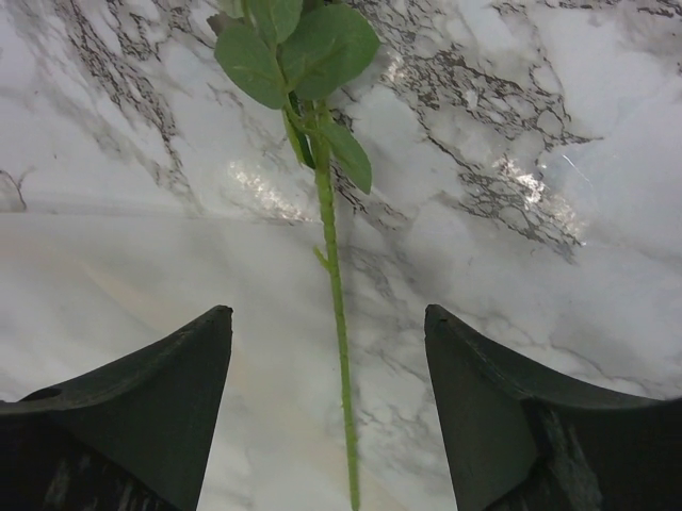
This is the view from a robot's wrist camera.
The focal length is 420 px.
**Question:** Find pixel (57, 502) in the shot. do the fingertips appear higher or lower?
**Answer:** Higher.

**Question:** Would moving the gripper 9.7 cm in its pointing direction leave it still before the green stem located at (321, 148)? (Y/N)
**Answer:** N.

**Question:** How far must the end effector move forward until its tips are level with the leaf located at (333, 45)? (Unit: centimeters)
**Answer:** 7.5 cm.

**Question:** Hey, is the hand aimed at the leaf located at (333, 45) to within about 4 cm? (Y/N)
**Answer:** N.

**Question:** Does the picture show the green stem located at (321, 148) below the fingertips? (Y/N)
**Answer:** N.

